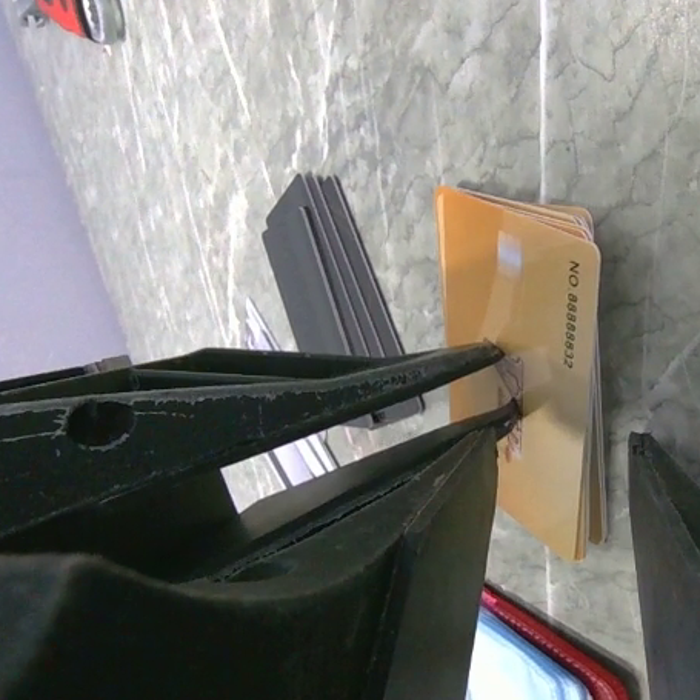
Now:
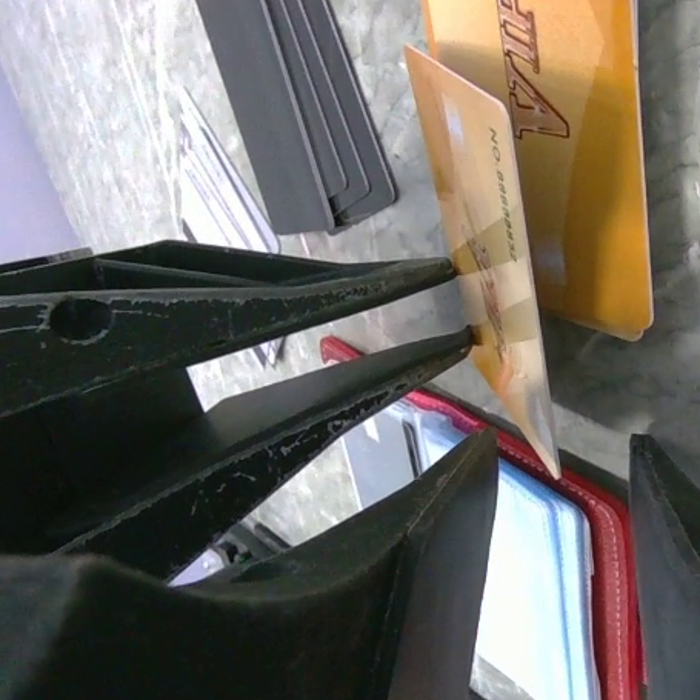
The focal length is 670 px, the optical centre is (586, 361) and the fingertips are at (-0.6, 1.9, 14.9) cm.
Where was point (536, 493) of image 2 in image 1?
[545, 669]
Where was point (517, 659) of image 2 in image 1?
out of view
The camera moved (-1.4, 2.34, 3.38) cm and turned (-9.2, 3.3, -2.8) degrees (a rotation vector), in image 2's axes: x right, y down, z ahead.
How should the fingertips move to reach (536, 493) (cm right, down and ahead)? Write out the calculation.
Same point in image 1: (545, 669)
Lens distortion: small
Corrected for the turn = (545, 669) rotated by (9.2, -3.3, 2.8) degrees = (498, 545)
Disparity in y = 545 − 493 = 52 px
Pixels from centre = 545 − 361 = 184 px
Depth = (focal length × move down − pixels from centre × move ahead) ÷ disparity = (670 × 2.34 − 184 × 3.38) ÷ 52 = (1567.8 − 621.92) ÷ 52 = 945.88 ÷ 52 = 18.2 cm
Right of the camera = (x − centre x) × depth ÷ focal length = (536 − 586) × 18.2 ÷ 670 = -1.4 cm
Down from the camera = (y − centre y) × depth ÷ focal length = (493 − 361) × 18.2 ÷ 670 = 3.6 cm
Offset = (right, down, depth) − fingertips = (-1.4, 3.6, 18.2) − (-0.6, 1.9, 14.9) = (-0.8, 1.7, 3.3) cm
If I closed now, would that point be between the fingertips? no
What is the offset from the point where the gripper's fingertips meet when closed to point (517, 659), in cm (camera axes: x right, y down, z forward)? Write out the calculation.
Same point in image 1: out of view, so can't triangulate
Depth ≈ 21.9 cm
Right of the camera = (x − centre x) × depth ÷ focal length = (517 − 586) × 21.9 ÷ 670 = -2.3 cm
Down from the camera = (y − centre y) × depth ÷ focal length = (659 − 361) × 21.9 ÷ 670 = 9.7 cm
Offset = (right, down, depth) − fingertips = (-2.3, 9.7, 21.9) − (-0.6, 1.9, 14.9) = (-1.7, 7.8, 7.0) cm
If I closed now, would that point be between the fingertips? no
